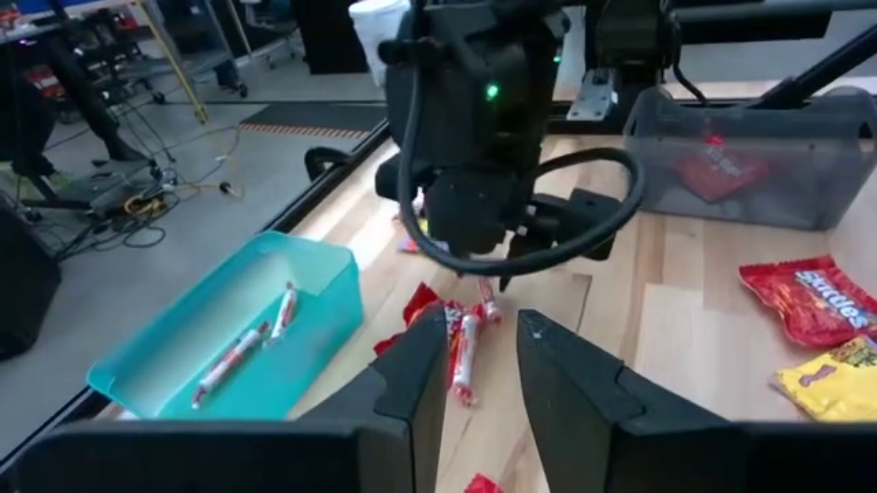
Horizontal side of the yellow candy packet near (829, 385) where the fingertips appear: left
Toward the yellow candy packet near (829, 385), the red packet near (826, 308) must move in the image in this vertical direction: down.
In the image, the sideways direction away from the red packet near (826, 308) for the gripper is left.
